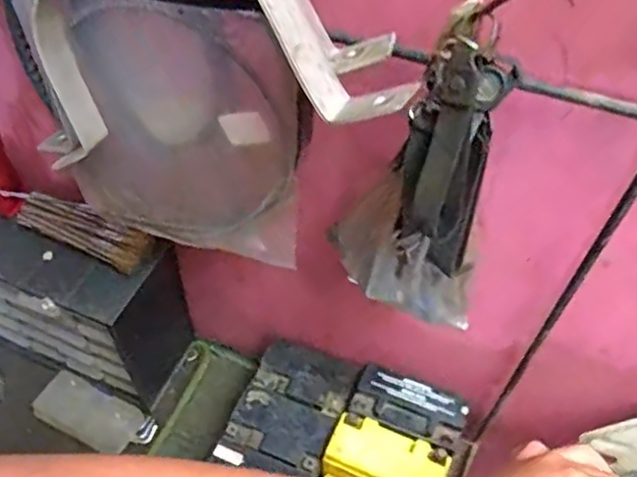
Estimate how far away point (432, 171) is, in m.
0.385
